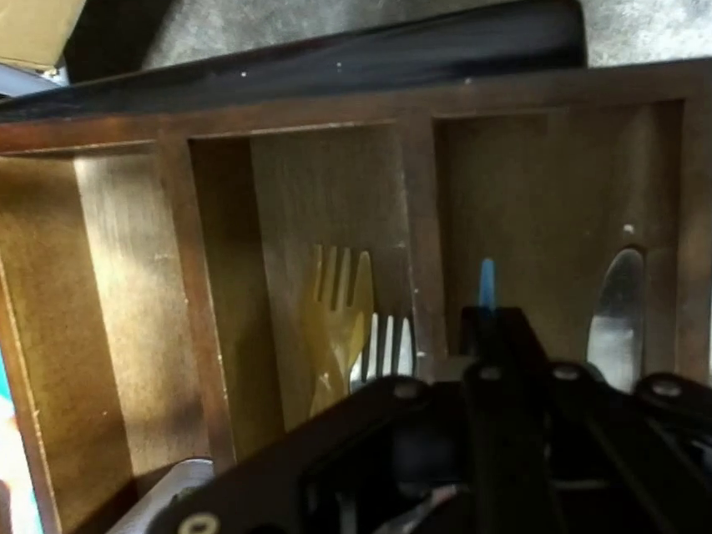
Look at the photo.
Say which is more distant from the camera: the knife at x=617, y=318 or the point at x=306, y=8. Return JSON.
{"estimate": "point at x=306, y=8"}

Estimate depth: the tray at x=324, y=117. (in centimeters) Return JSON.
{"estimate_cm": 17.7}

Work out how far the point at x=26, y=119 is from the camera's viewpoint. (in centimeters) Return JSON.
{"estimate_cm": 23.0}

Say whether the point at x=401, y=113 is located less than 40 cm from the camera that shot this. Return JSON.
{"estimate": true}

Please compare the point at x=602, y=228 and the point at x=497, y=381 and say which is nearer to the camera. Return JSON.
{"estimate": "point at x=497, y=381"}

